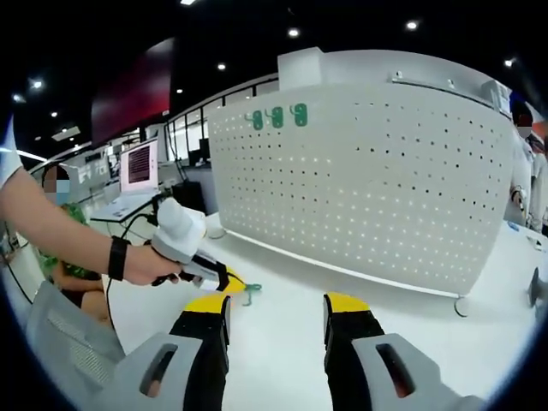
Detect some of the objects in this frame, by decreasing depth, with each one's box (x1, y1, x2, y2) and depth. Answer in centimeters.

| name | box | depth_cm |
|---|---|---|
| black monitor | [200, 139, 211, 160] | 261.3 |
| black monitor | [188, 150, 202, 166] | 258.0 |
| laptop | [98, 139, 160, 217] | 64.5 |
| green plastic hook | [244, 110, 264, 131] | 35.1 |
| green plastic hook | [243, 283, 262, 307] | 32.5 |
| green plastic hook | [265, 106, 283, 128] | 32.4 |
| green plastic hook | [290, 103, 308, 127] | 29.4 |
| white pegboard | [209, 84, 512, 295] | 23.8 |

